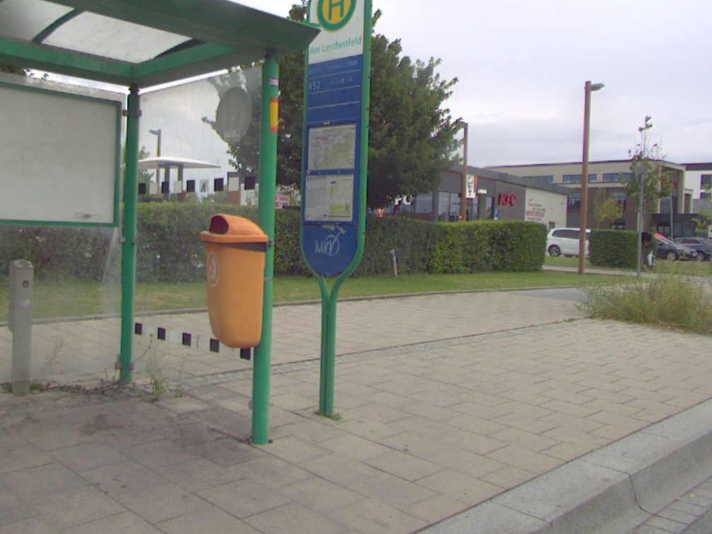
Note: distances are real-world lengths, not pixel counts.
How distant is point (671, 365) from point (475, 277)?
9.49 meters

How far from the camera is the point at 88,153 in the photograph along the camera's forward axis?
4.79 metres

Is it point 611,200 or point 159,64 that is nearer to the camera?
point 159,64

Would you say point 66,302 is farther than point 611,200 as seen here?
No

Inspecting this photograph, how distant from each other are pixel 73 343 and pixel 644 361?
5662 mm

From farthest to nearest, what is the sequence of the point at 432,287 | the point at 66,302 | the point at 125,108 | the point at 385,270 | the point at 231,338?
the point at 385,270, the point at 432,287, the point at 66,302, the point at 231,338, the point at 125,108

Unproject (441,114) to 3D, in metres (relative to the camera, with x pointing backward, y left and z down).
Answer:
(-16.73, -1.90, -3.40)

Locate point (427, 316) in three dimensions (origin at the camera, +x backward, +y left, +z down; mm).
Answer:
(-10031, -940, 640)

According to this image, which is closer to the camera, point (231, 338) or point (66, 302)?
point (231, 338)

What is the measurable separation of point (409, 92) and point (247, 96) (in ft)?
36.2

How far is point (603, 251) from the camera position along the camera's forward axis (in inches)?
1155

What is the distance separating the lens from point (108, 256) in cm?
1197

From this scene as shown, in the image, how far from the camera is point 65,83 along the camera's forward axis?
4613 mm

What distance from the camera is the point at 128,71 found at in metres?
4.86

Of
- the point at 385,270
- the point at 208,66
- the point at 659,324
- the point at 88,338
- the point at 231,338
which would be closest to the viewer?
the point at 208,66

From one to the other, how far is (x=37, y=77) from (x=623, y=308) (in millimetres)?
9448

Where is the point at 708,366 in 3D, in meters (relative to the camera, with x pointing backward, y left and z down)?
(-7.81, -3.43, 0.94)

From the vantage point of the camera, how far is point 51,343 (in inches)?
246

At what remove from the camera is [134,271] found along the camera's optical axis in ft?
16.7

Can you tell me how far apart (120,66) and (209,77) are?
0.82 metres

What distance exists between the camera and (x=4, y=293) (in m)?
8.98

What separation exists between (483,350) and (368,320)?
194 cm

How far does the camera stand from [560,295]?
14.1 metres
